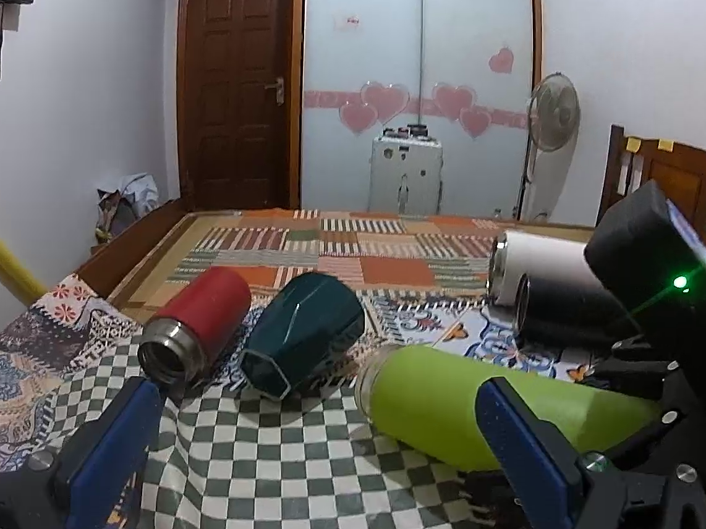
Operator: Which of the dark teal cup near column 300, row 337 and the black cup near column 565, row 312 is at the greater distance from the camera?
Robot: The black cup.
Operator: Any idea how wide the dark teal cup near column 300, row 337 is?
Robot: 0.070 m.
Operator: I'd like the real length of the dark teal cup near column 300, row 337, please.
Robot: 0.101 m.
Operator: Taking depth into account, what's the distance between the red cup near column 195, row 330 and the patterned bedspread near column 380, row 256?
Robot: 0.827 m.
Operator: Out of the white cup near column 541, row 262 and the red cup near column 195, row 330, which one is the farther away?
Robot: The white cup.
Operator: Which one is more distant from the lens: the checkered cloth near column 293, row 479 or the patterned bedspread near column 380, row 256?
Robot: The patterned bedspread.
